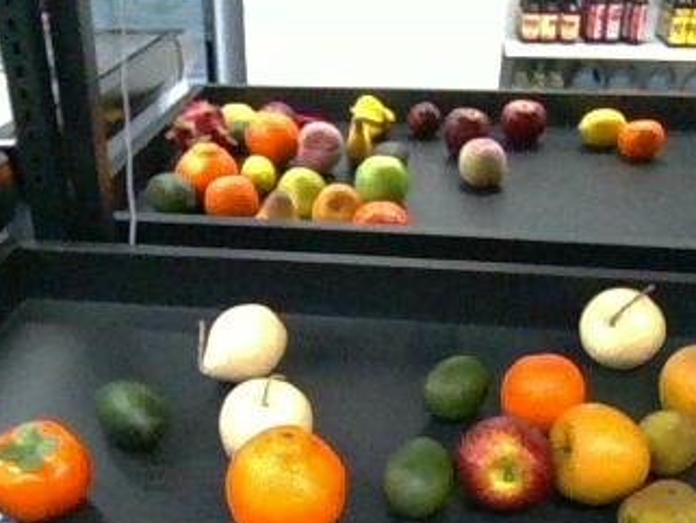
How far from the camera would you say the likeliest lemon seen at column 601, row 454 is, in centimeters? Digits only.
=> 72.1
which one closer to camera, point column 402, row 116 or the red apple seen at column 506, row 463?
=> red apple seen at column 506, row 463
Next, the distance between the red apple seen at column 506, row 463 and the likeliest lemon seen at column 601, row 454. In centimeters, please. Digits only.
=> 8.2
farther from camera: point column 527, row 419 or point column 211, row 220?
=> point column 211, row 220
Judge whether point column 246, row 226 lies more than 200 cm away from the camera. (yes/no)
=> No
